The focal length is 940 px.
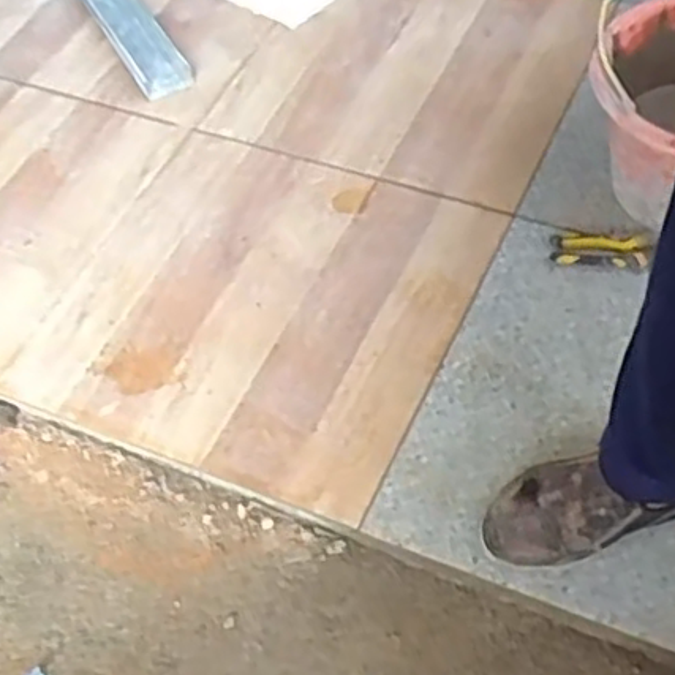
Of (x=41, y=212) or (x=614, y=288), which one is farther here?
(x=41, y=212)

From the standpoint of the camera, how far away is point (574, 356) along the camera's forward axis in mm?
1074

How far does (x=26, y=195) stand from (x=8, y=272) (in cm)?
12.0

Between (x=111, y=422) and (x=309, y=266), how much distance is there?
0.310 meters

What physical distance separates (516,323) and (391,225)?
224mm

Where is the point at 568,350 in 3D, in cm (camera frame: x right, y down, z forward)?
(26.8, 1.5, 108.1)

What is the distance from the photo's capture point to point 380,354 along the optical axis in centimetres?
109.9

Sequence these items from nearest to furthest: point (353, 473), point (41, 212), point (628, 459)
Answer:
1. point (628, 459)
2. point (353, 473)
3. point (41, 212)

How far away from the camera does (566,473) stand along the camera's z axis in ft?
3.092

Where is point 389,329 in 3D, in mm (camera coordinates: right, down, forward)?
(62, -9, 1117)

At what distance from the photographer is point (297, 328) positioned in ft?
3.753

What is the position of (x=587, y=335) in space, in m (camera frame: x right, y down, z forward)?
(0.292, -0.001, 1.088)

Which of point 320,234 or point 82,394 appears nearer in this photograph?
point 82,394

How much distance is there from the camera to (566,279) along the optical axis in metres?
1.147

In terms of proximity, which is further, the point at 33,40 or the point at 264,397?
the point at 33,40

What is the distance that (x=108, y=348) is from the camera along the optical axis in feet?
3.750

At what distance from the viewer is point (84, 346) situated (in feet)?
3.766

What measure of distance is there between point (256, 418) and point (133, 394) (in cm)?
14.8

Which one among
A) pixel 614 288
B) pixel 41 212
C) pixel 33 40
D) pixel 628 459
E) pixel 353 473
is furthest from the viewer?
pixel 33 40

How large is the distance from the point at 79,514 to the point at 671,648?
0.647 meters

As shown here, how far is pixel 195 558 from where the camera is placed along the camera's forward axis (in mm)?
1021

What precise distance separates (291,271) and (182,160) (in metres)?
0.262

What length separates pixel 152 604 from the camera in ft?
3.265
